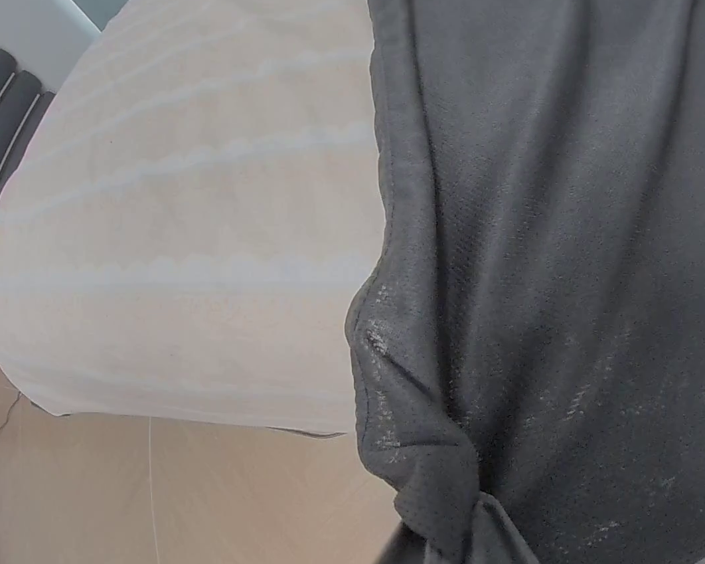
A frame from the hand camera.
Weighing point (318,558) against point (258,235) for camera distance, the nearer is point (258,235).
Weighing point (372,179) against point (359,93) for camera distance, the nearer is point (372,179).
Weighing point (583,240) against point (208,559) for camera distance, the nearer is point (583,240).
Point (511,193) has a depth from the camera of 12.9 centimetres.
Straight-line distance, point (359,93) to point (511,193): 11.7 centimetres.
